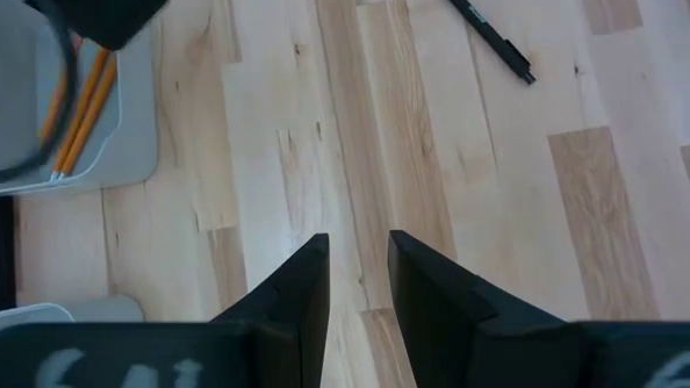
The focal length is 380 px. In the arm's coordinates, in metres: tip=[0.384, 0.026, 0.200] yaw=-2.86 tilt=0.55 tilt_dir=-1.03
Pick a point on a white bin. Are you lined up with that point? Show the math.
White bin: at (5, 60)
Where the gripper would land: (375, 251)
Gap right in the picture: about -0.330 m
Gap up in the picture: about 0.173 m
Picture right, in the arm's axes = (cos(yaw), sin(yaw)) = (cos(-2.86), sin(-2.86)) = (-0.961, -0.278)
Picture up, in the arm's axes = (-sin(yaw), cos(yaw)) = (0.278, -0.961)
Move = gap right * picture right + gap up * picture up = -0.330 * (-0.961, -0.278) + 0.173 * (0.278, -0.961) = (0.365, -0.075) m
New position = tip + move = (0.384, 0.026) + (0.365, -0.075) = (0.749, -0.049) m
Distance to move = sqrt(0.365^2 + (-0.075)^2) = 0.373 m
Lined up (within 0.02 m)? 0.373 >= 0.02, so no
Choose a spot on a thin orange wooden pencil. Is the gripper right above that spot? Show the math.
Thin orange wooden pencil: at (92, 121)
Where the gripper would land: (375, 251)
Gap right in the picture: about -0.263 m
Gap up in the picture: about 0.123 m
Picture right, in the arm's axes = (cos(yaw), sin(yaw)) = (cos(-2.86), sin(-2.86)) = (-0.961, -0.278)
Picture up, in the arm's axes = (-sin(yaw), cos(yaw)) = (0.278, -0.961)
Move = gap right * picture right + gap up * picture up = -0.263 * (-0.961, -0.278) + 0.123 * (0.278, -0.961) = (0.287, -0.045) m
New position = tip + move = (0.384, 0.026) + (0.287, -0.045) = (0.671, -0.019) m
Distance to move = sqrt(0.287^2 + (-0.045)^2) = 0.291 m
Lined up (within 0.02 m)? 0.291 >= 0.02, so no
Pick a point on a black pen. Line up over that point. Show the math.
Black pen: at (502, 47)
Where the gripper would land: (375, 251)
Gap right in the picture: about 0.109 m
Gap up in the picture: about 0.163 m
Picture right, in the arm's axes = (cos(yaw), sin(yaw)) = (cos(-2.86), sin(-2.86)) = (-0.961, -0.278)
Picture up, in the arm's axes = (-sin(yaw), cos(yaw)) = (0.278, -0.961)
Move = gap right * picture right + gap up * picture up = 0.109 * (-0.961, -0.278) + 0.163 * (0.278, -0.961) = (-0.059, -0.187) m
New position = tip + move = (0.384, 0.026) + (-0.059, -0.187) = (0.325, -0.161) m
Distance to move = sqrt((-0.059)^2 + (-0.187)^2) = 0.196 m
Already lined up (within 0.02 m)? 0.196 >= 0.02, so no
